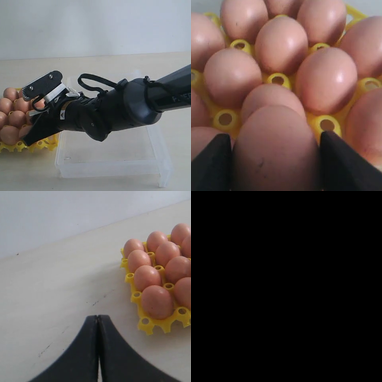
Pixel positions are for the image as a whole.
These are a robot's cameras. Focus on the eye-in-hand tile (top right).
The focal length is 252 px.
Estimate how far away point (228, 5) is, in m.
0.208
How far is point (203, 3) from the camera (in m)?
0.315
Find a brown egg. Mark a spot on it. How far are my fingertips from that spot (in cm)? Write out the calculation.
Where the fingertips would meet: pixel (274, 152), depth ≈ 12.0 cm
Brown egg: pixel (275, 148), depth ≈ 9.5 cm
Ahead = object depth - fingertip depth = 9.5 - 12.0 = -2.5 cm
Right of the fingertips ≈ 0.0 cm
Down from the fingertips ≈ -0.9 cm
Straight-line distance = √(ahead² + right² + down²) = √((-2.5)² + 0.0² + (-0.9)²) = 2.7 cm
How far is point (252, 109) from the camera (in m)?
0.151
